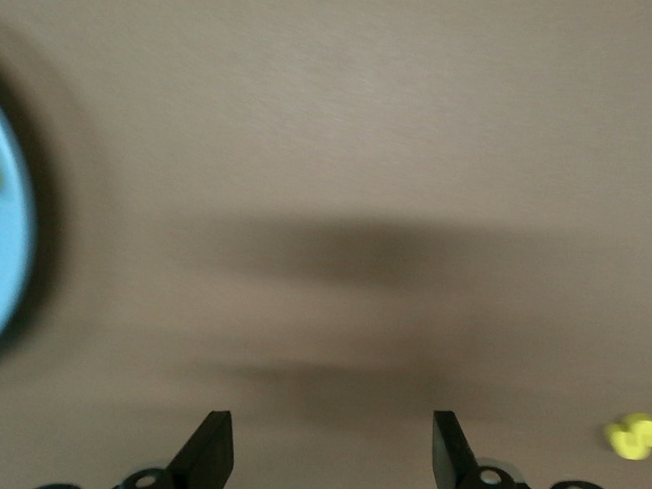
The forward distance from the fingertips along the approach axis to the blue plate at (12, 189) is 35 millimeters.
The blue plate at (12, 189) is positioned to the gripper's left.
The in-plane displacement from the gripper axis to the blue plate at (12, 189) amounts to 143 millimeters to the left and 92 millimeters up.
